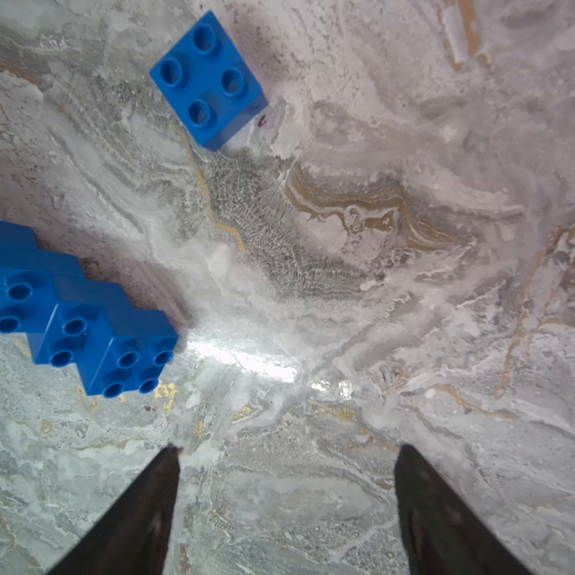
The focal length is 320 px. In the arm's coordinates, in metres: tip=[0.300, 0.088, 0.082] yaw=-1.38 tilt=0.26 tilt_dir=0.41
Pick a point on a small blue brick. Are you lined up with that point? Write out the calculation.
Small blue brick: pixel (203, 76)
Where the gripper would land: (292, 354)
Offset right in the image ≈ -0.034 m
Offset up in the image ≈ 0.114 m
Image right, in the arm's axes = (cos(yaw), sin(yaw)) = (cos(-1.38), sin(-1.38)) = (0.190, -0.982)
Image up, in the arm's axes = (-sin(yaw), cos(yaw)) = (0.982, 0.190)
Move = offset right × image right + offset up × image up = -0.034 × (0.190, -0.982) + 0.114 × (0.982, 0.190) = (0.105, 0.055) m
Target = tip + move = (0.300, 0.088) + (0.105, 0.055) = (0.405, 0.143) m
Length of the move = √(0.105² + 0.055²) = 0.119 m
Lined up (within 0.02 m)? 0.119 ≥ 0.02, so no
